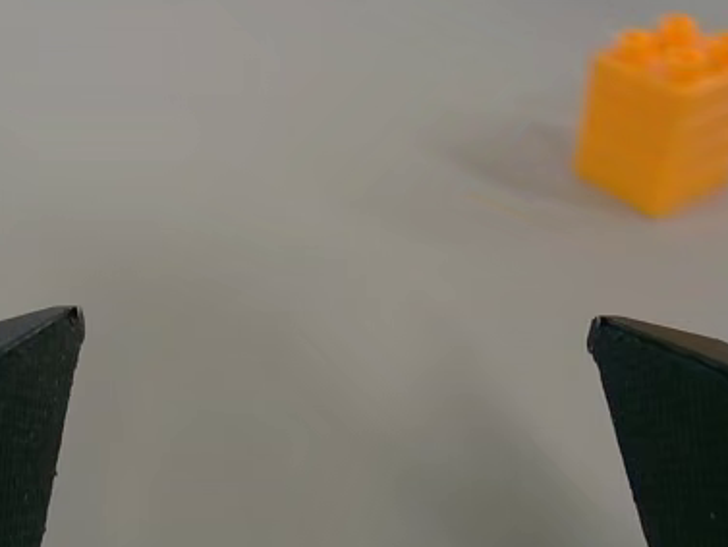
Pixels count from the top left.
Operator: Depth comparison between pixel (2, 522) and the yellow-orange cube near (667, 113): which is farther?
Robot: That's the yellow-orange cube near (667, 113).
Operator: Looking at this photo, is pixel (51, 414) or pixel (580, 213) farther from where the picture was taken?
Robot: Pixel (580, 213) is further away.
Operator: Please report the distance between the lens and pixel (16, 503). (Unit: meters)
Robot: 0.072 m.
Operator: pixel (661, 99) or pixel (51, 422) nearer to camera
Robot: Should be pixel (51, 422).
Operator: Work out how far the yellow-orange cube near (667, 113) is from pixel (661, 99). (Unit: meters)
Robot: It's about 0.004 m.
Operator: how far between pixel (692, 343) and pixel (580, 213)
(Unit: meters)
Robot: 0.124 m or so.
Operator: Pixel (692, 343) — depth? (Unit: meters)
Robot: It's roughly 0.090 m from the lens.
